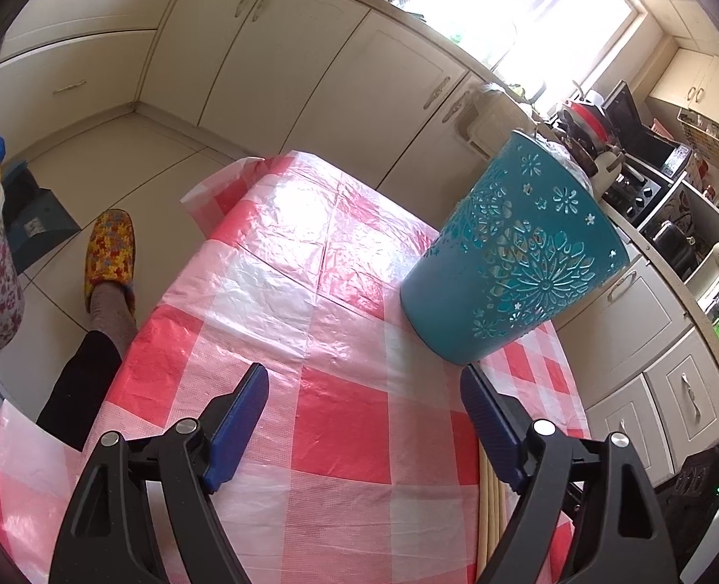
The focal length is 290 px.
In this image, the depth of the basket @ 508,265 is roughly 17 cm.
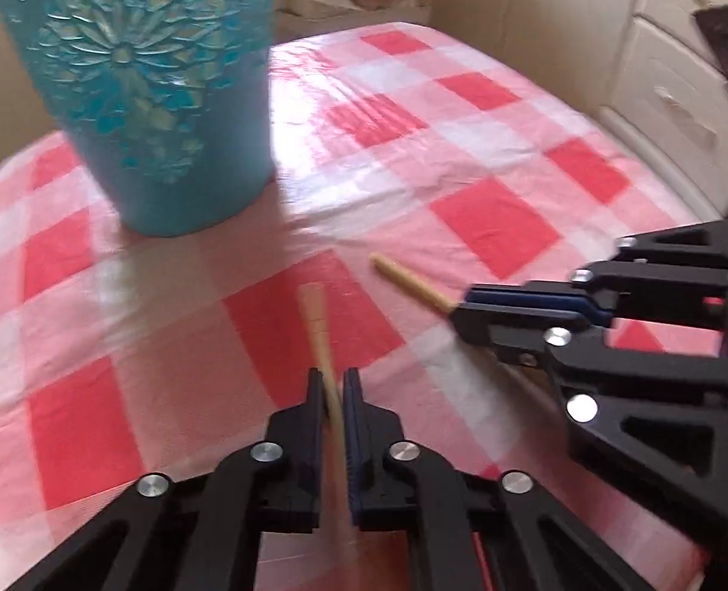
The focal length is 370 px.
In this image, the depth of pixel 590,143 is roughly 23 cm.
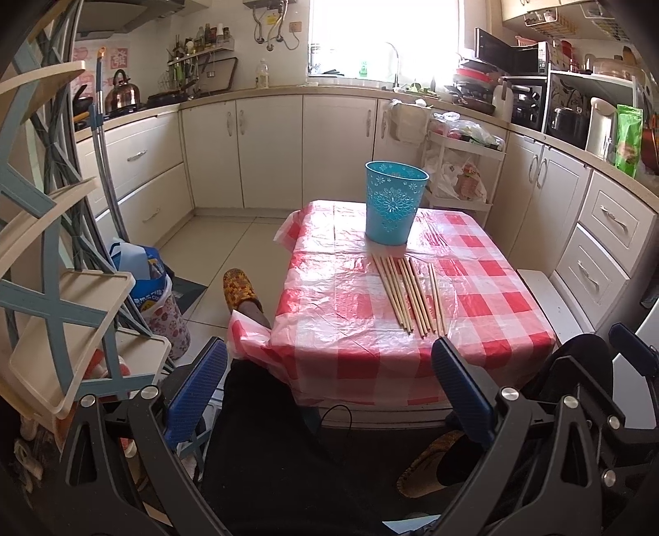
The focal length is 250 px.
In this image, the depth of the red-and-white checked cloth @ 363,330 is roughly 35 cm.
